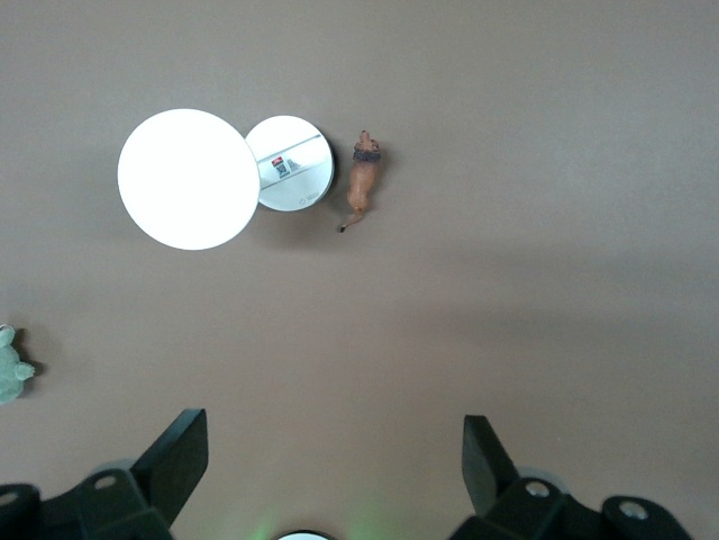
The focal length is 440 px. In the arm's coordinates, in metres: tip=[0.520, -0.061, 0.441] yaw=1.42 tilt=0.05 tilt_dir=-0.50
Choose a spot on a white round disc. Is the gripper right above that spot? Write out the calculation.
White round disc: at (188, 177)
Spot straight below the gripper: (361, 276)
Offset right in the picture ≈ -0.140 m
Offset up in the picture ≈ 0.118 m
Picture right, in the arm's axes = (cos(yaw), sin(yaw)) = (cos(1.42), sin(1.42)) = (0.150, 0.989)
Picture up, in the arm's axes = (-sin(yaw), cos(yaw)) = (-0.989, 0.150)
Move = offset right * picture right + offset up * picture up = -0.140 * (0.150, 0.989) + 0.118 * (-0.989, 0.150) = (-0.138, -0.121) m
Target = tip + move = (0.520, -0.061) + (-0.138, -0.121) = (0.382, -0.182) m
Length of the move = sqrt((-0.138)^2 + (-0.121)^2) = 0.184 m
Lined up (within 0.02 m)? 0.184 >= 0.02, so no
